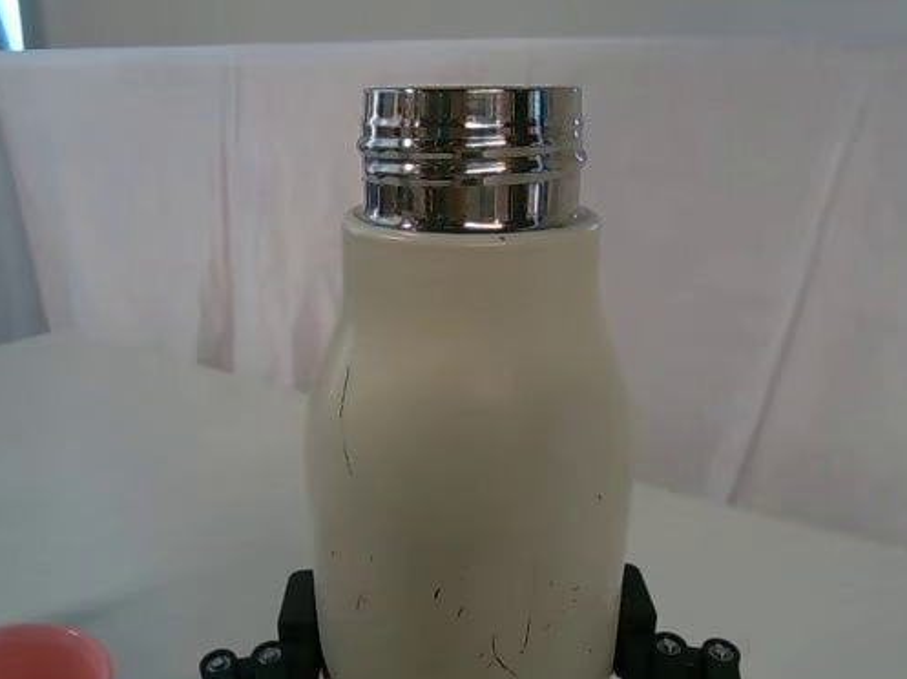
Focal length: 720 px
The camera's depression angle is 16°.
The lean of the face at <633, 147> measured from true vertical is 2°.
